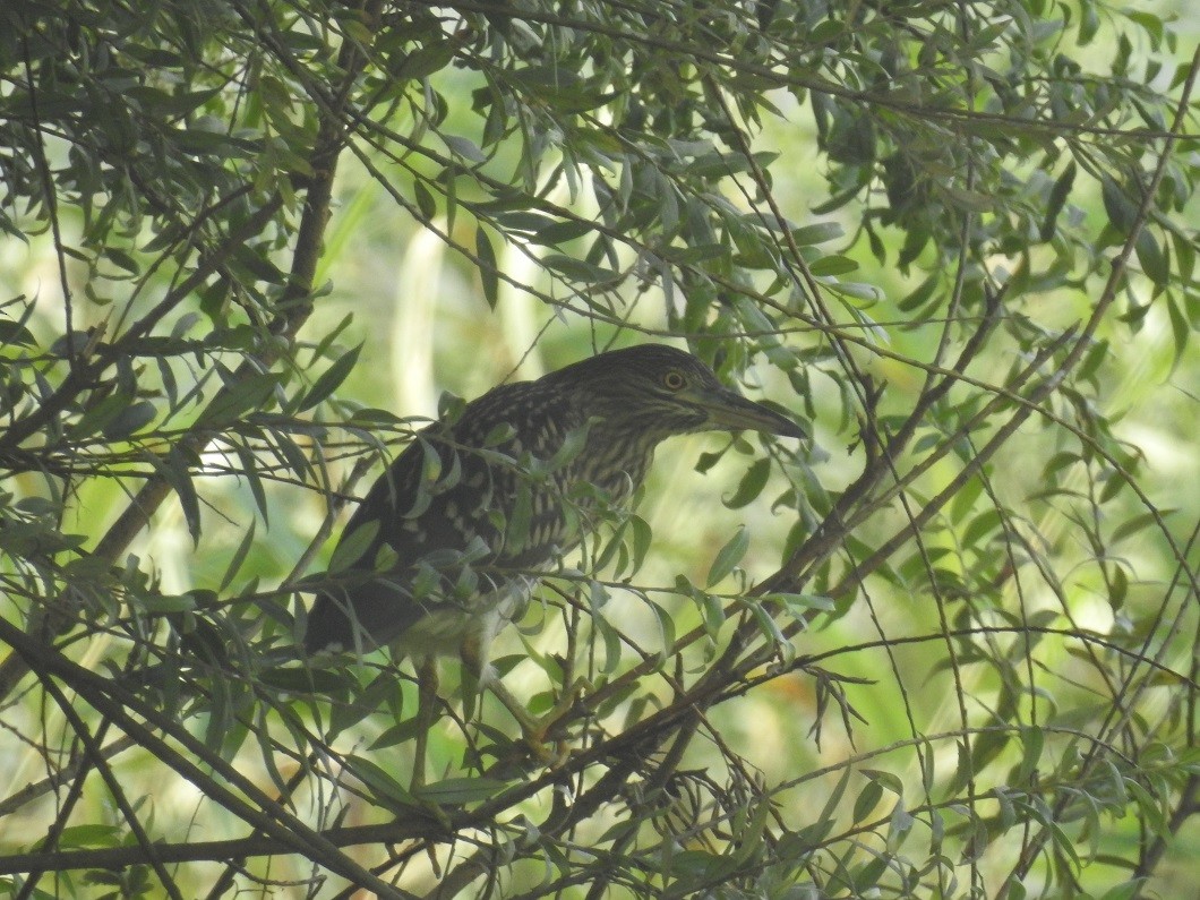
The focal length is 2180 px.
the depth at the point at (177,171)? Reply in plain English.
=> Measured from the camera, the point at (177,171) is 110 centimetres away.
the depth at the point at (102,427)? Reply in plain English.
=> Measured from the camera, the point at (102,427) is 101 centimetres away.
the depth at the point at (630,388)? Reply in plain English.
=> Measured from the camera, the point at (630,388) is 165 centimetres away.
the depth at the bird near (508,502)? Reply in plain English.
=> Measured from the camera, the bird near (508,502) is 142 centimetres away.
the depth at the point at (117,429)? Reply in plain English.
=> Measured from the camera, the point at (117,429) is 101 centimetres away.
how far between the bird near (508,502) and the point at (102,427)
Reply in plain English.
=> The distance of the bird near (508,502) from the point at (102,427) is about 45 centimetres.
